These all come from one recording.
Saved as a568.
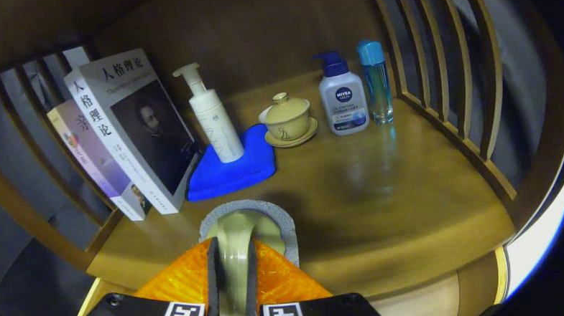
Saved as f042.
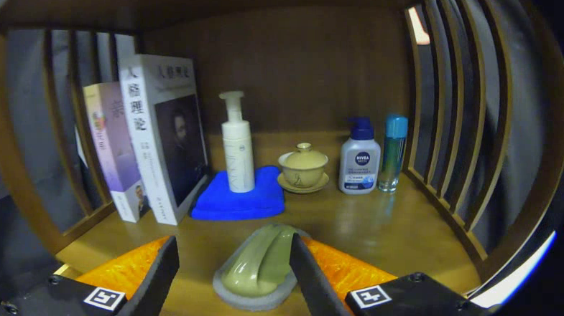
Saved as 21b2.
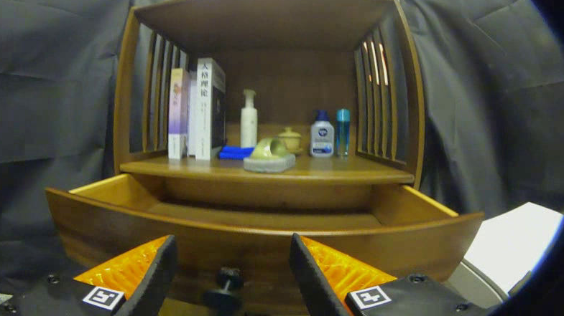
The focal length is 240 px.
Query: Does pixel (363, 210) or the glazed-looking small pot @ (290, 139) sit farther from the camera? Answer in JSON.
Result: {"estimate": "glazed-looking small pot @ (290, 139)"}
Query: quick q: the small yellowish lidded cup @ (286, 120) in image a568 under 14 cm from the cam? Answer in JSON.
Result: {"estimate": false}
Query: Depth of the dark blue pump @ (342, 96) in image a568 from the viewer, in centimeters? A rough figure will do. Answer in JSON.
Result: {"estimate_cm": 30}
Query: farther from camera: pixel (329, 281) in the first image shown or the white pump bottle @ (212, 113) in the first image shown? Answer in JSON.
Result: {"estimate": "white pump bottle @ (212, 113) in the first image shown"}
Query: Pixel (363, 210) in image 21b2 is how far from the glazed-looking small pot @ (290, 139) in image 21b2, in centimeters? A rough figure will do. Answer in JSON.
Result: {"estimate_cm": 27}
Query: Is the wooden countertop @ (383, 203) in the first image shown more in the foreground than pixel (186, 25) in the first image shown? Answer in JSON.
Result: {"estimate": true}
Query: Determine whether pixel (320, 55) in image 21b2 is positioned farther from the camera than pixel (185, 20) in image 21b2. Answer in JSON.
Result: {"estimate": true}
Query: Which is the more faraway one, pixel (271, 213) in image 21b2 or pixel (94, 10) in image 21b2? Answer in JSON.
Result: {"estimate": "pixel (94, 10) in image 21b2"}
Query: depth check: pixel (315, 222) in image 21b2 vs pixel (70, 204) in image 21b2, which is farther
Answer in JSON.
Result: {"estimate": "pixel (315, 222) in image 21b2"}
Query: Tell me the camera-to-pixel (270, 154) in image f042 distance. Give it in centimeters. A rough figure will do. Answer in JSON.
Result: {"estimate_cm": 46}
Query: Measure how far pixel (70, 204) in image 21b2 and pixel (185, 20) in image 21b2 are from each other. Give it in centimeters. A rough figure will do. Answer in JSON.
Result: {"estimate_cm": 50}
